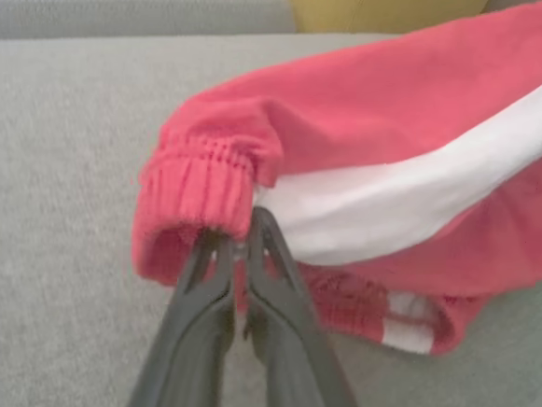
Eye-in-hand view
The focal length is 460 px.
How long would a straight line from the spot at pixel [408, 181] to the spot at pixel [104, 34] be (m)? Roughly is fine. approximately 0.44 metres
Distance between the spot at pixel [476, 89] and the spot at pixel [125, 344] please
Answer in m. Roughly is fine. approximately 0.16 metres
Give me the depth of the spot at pixel [537, 402]. Answer in m. Roughly is fine. approximately 0.20 metres
